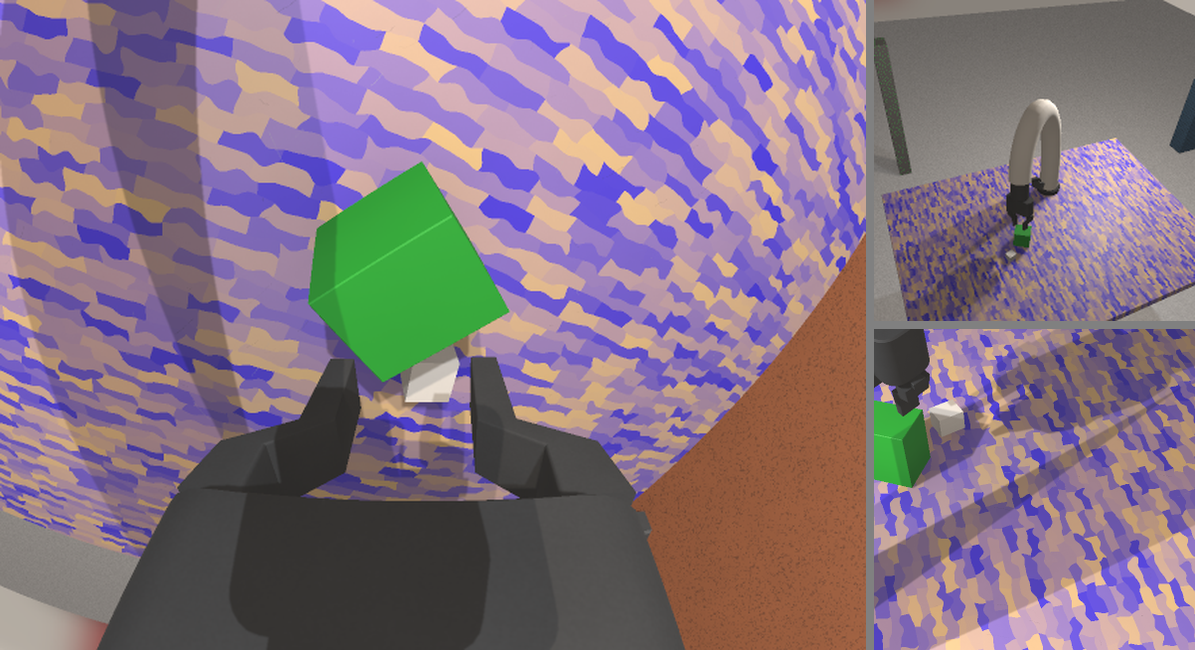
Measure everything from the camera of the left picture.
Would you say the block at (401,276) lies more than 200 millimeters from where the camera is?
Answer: no
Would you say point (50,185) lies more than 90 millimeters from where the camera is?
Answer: yes
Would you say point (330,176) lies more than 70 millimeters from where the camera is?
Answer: yes
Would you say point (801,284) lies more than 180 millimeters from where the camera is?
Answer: yes
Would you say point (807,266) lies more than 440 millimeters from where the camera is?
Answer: no
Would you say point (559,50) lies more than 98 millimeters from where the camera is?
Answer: yes
